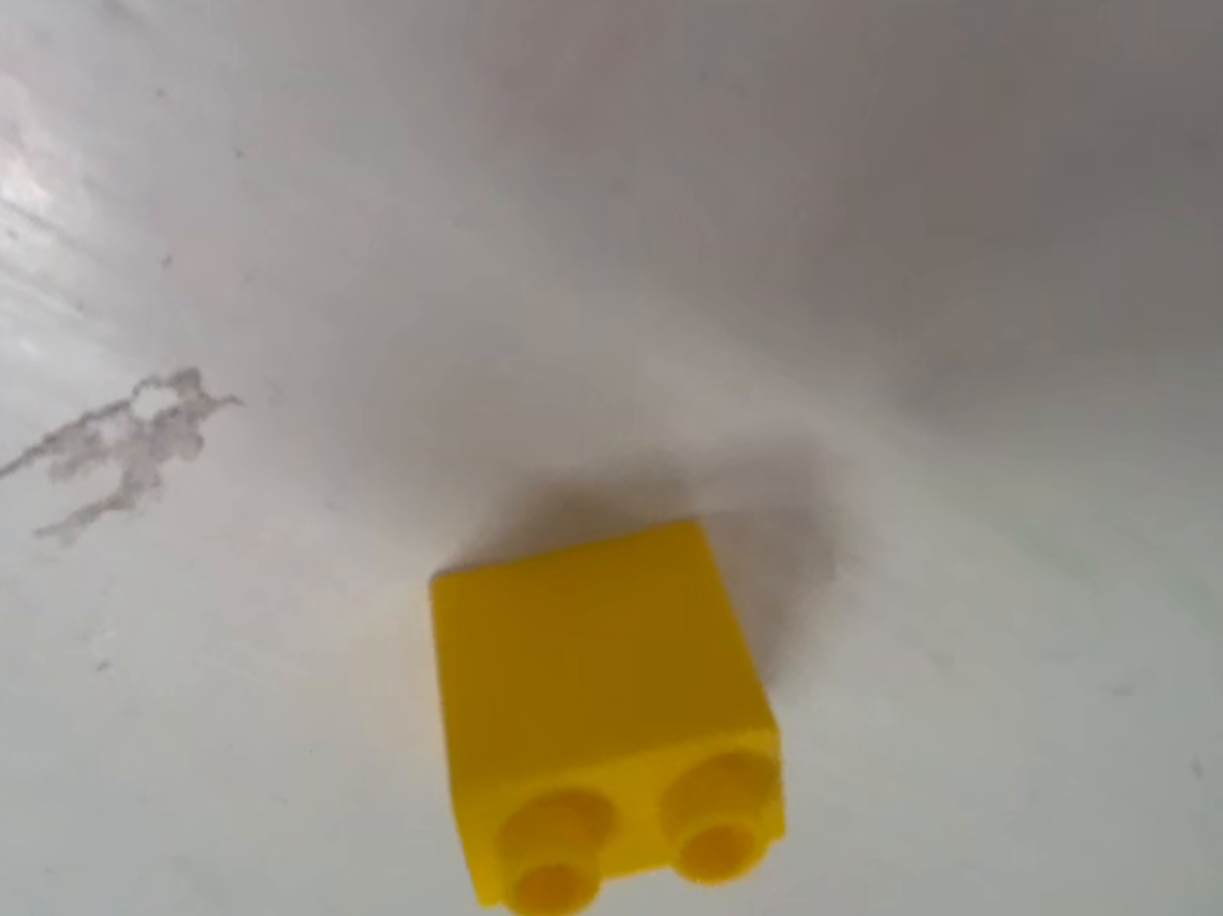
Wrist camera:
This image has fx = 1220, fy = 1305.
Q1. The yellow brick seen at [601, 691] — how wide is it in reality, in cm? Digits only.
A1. 3.1

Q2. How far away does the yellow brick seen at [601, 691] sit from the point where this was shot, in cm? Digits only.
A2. 12.2

